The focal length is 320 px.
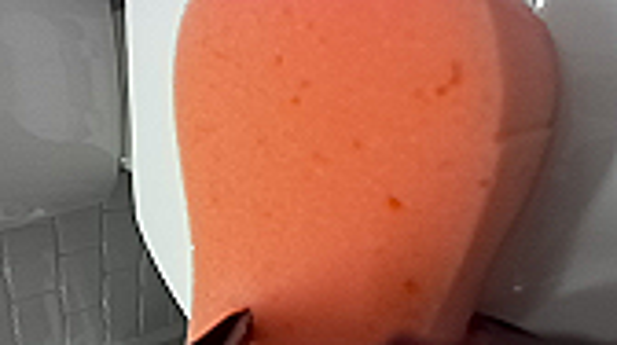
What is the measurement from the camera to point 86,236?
0.637m

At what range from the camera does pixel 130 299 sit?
767mm

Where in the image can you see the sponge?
(347,166)

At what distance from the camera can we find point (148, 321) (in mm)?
833

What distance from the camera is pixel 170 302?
2.840ft

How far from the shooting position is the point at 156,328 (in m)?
0.860

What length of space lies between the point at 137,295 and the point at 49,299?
18.3 centimetres

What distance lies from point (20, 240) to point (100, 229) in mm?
126

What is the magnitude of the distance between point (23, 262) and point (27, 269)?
1.8 cm

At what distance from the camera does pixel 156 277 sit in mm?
801

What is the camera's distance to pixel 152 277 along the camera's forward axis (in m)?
0.786

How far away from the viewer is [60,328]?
672 mm

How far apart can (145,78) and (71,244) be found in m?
0.489

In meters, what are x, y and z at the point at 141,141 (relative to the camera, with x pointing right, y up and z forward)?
(-0.162, 0.035, 0.327)

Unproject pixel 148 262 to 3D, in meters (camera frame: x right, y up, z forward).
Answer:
(-0.363, -0.209, 0.768)
